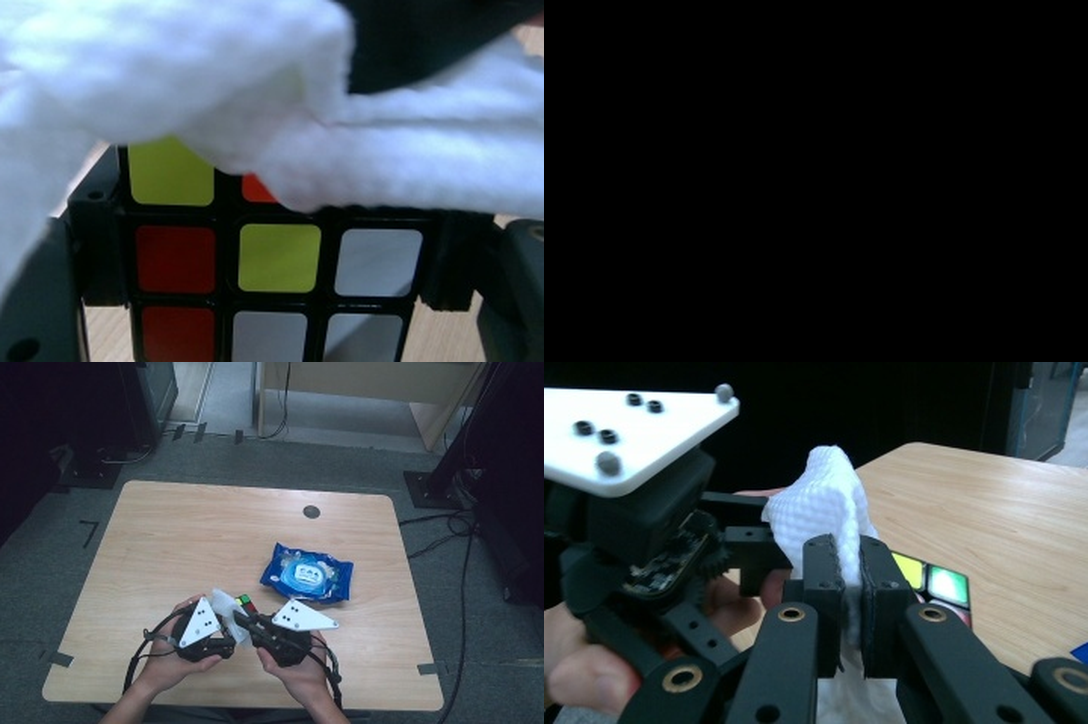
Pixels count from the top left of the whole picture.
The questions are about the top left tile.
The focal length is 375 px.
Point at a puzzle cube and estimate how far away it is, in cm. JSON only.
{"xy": [249, 268], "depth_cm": 7.8}
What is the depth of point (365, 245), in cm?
7.6
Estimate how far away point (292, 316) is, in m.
0.081
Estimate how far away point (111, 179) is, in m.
0.084
